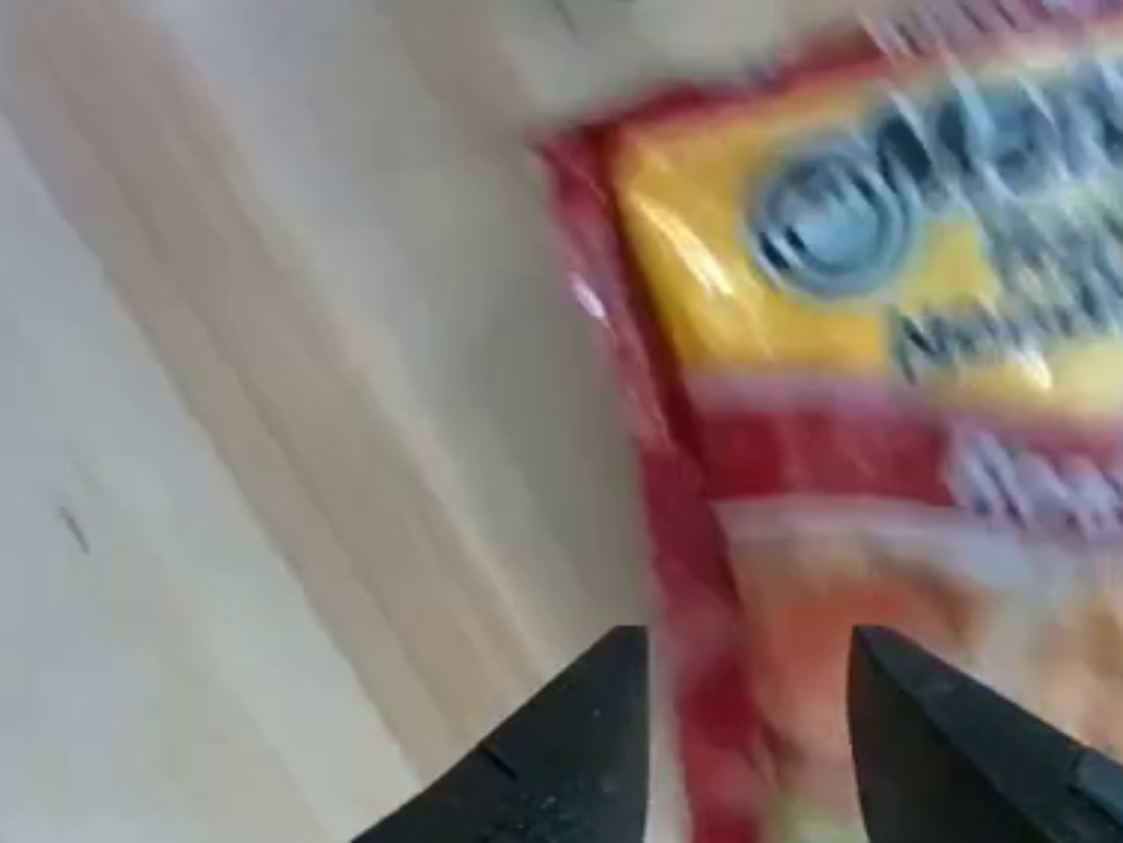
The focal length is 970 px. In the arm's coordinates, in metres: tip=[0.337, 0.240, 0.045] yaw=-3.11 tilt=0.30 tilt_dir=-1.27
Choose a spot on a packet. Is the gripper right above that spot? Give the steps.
Packet: pixel (1106, 290)
Where the gripper would land: (774, 644)
Offset right in the image ≈ 0.042 m
Offset up in the image ≈ 0.047 m
Image right, in the arm's axes = (cos(yaw), sin(yaw)) = (cos(-3.11), sin(-3.11)) = (-1.000, -0.032)
Image up, in the arm's axes = (-sin(yaw), cos(yaw)) = (0.032, -1.000)
Move = offset right * image right + offset up * image up = 0.042 * (-1.000, -0.032) + 0.047 * (0.032, -1.000) = (-0.040, -0.048) m
Goal = tip + move = (0.337, 0.240) + (-0.040, -0.048) = (0.297, 0.192) m
Distance to move = sqrt((-0.040)^2 + (-0.048)^2) = 0.062 m
Lined up (within 0.02 m)? 0.062 >= 0.02, so no
